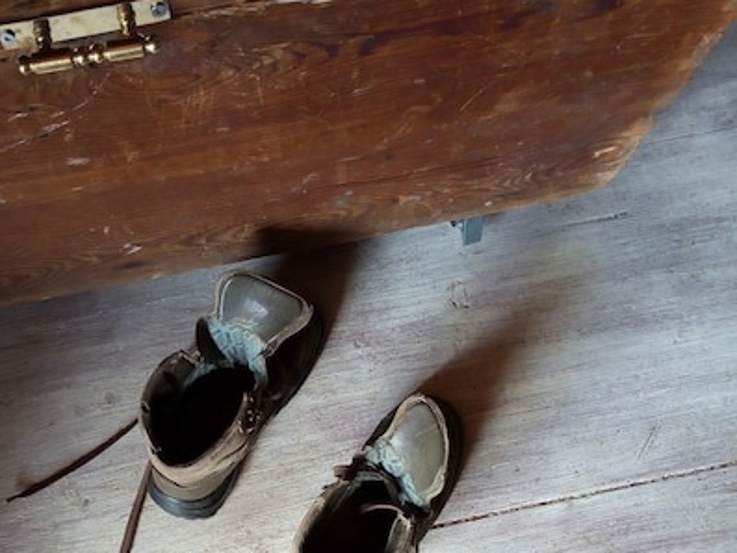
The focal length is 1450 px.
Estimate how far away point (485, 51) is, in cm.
120.2
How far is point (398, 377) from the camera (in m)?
1.469
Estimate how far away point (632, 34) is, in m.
1.221
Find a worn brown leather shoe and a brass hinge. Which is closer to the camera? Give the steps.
Worn brown leather shoe: at (225, 390), depth ≈ 142.8 cm
Brass hinge: at (86, 36), depth ≈ 110.8 cm
Depths: 110.8 < 142.8
Closer: brass hinge
